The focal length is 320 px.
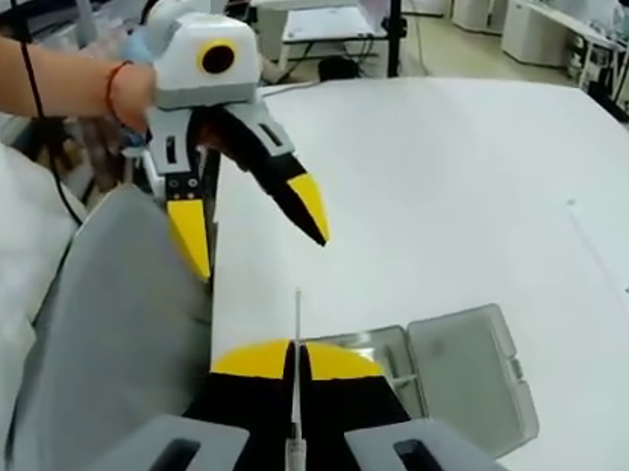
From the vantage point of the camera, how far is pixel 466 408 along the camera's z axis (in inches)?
9.82

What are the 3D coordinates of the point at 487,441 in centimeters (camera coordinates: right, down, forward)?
(16.3, 19.9, 22.4)

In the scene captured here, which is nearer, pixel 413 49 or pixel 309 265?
pixel 309 265

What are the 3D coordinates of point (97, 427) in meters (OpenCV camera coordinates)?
(-0.185, 0.179, 0.197)

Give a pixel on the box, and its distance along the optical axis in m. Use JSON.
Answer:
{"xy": [440, 376], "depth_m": 0.271}

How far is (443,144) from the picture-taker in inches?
21.26

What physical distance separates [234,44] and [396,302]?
0.305 metres

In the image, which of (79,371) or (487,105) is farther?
(487,105)

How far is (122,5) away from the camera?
184.5 centimetres

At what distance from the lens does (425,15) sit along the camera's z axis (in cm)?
381.9

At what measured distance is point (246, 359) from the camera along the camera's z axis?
0.309 ft

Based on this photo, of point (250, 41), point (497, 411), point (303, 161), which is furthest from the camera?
point (303, 161)

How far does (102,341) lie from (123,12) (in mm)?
2963

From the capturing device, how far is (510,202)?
0.444 metres

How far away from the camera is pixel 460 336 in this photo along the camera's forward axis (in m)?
0.295

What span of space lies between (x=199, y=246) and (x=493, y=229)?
0.402 metres

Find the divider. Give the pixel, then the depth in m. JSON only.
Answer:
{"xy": [402, 362], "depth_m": 0.288}

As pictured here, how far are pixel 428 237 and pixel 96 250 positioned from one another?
39.0cm

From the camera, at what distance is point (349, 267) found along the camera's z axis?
0.387m
